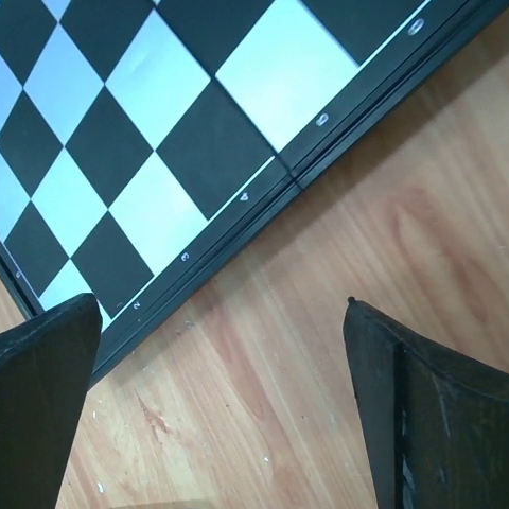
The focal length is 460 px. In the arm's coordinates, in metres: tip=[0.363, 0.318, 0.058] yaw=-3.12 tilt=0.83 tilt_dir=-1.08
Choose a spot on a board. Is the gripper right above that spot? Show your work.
Board: pixel (132, 122)
Where the gripper would land: (270, 281)
Offset right in the image ≈ -0.049 m
Offset up in the image ≈ 0.064 m
Image right, in the arm's axes = (cos(yaw), sin(yaw)) = (cos(-3.12), sin(-3.12)) = (-1.000, -0.022)
Image up, in the arm's axes = (-sin(yaw), cos(yaw)) = (0.022, -1.000)
Move = offset right × image right + offset up × image up = -0.049 × (-1.000, -0.022) + 0.064 × (0.022, -1.000) = (0.050, -0.063) m
Target = tip + move = (0.363, 0.318) + (0.050, -0.063) = (0.413, 0.255) m
Distance to move = √(0.050² + (-0.063)²) = 0.080 m
Lined up (within 0.02 m)? 0.080 ≥ 0.02, so no
